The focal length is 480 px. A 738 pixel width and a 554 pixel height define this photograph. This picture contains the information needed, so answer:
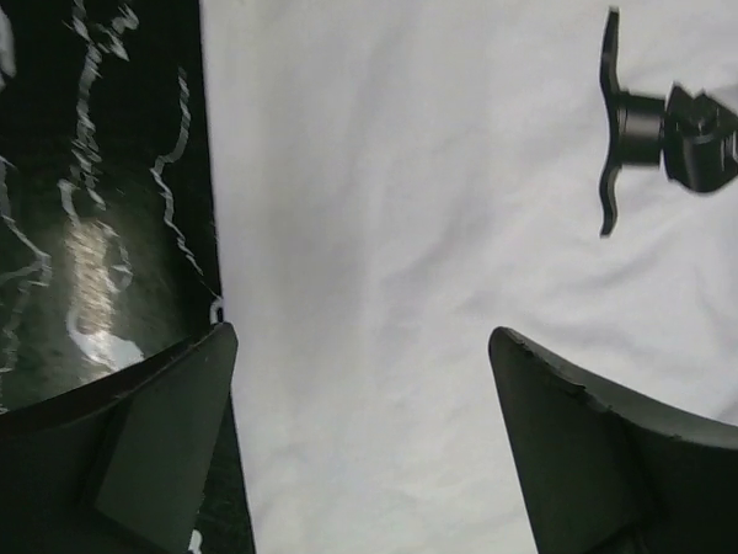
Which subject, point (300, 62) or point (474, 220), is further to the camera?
point (474, 220)

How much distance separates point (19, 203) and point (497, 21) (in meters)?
0.221

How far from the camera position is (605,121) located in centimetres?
25.6

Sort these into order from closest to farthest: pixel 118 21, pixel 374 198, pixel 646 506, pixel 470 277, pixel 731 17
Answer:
pixel 646 506, pixel 118 21, pixel 374 198, pixel 470 277, pixel 731 17

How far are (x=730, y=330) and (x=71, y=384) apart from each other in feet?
1.247

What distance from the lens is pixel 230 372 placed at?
0.147m

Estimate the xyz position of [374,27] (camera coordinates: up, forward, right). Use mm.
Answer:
(110, 210, 2)

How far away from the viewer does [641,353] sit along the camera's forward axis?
0.292 m

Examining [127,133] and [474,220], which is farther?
[474,220]

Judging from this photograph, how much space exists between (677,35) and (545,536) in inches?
10.91

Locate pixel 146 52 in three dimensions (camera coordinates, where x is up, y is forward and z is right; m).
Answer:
(0.087, 0.185, -0.086)

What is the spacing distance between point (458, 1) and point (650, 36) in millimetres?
115

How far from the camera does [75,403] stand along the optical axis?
0.277 feet

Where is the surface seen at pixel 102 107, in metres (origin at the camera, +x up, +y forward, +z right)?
(0.065, 0.183, -0.102)

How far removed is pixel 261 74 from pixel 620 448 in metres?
0.187

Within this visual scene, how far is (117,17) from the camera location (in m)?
0.180

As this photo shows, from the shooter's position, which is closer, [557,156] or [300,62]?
[300,62]

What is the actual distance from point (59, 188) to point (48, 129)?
22 millimetres

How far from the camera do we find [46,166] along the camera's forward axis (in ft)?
0.590

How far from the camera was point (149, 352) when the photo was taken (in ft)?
0.664

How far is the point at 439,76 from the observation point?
0.732 feet

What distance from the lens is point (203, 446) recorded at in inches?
4.81

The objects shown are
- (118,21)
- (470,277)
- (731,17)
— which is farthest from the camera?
(731,17)
